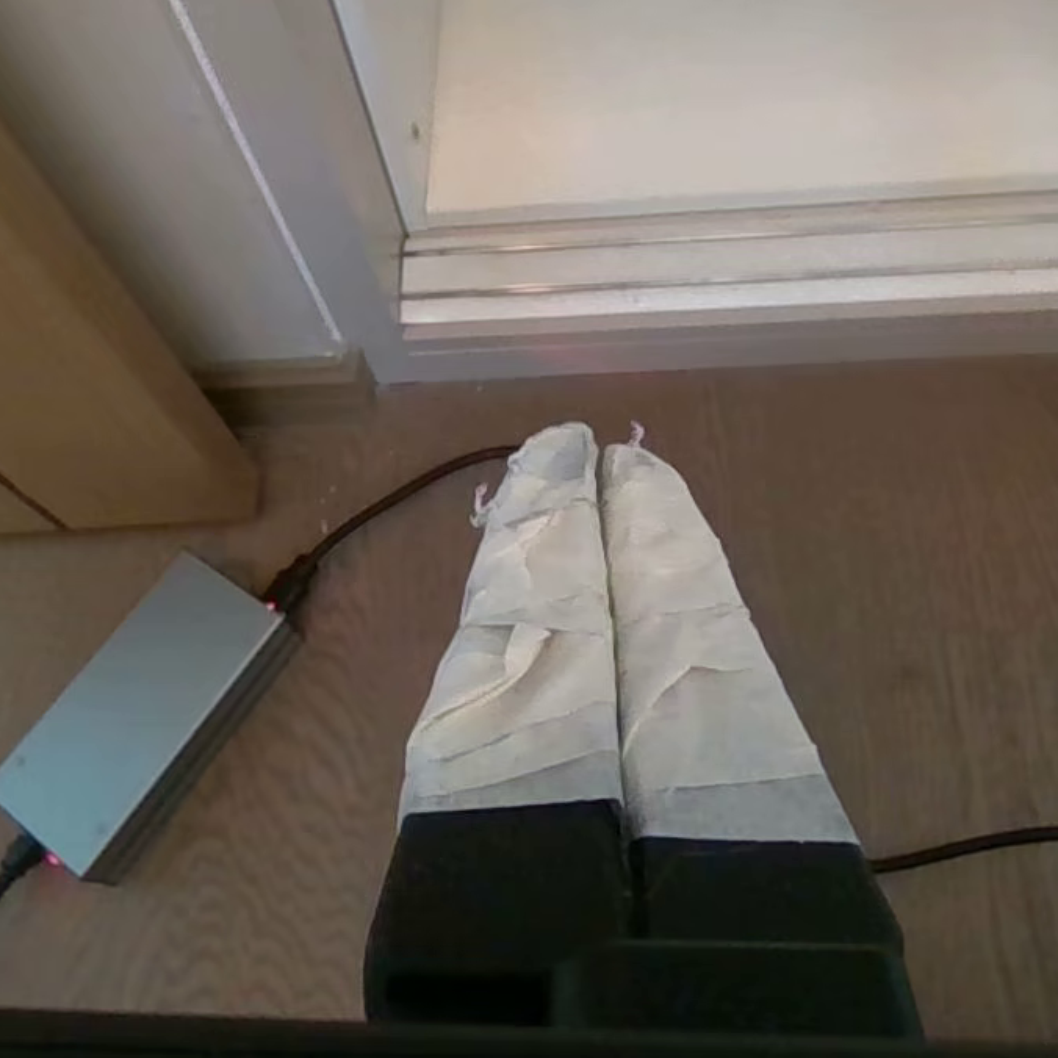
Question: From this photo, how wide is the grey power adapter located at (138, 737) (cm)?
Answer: Just about 10.9cm.

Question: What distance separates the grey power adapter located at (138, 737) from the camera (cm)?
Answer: The camera is 67.8cm from the grey power adapter located at (138, 737).

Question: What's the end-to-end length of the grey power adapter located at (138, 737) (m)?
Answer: Maybe 0.211m.

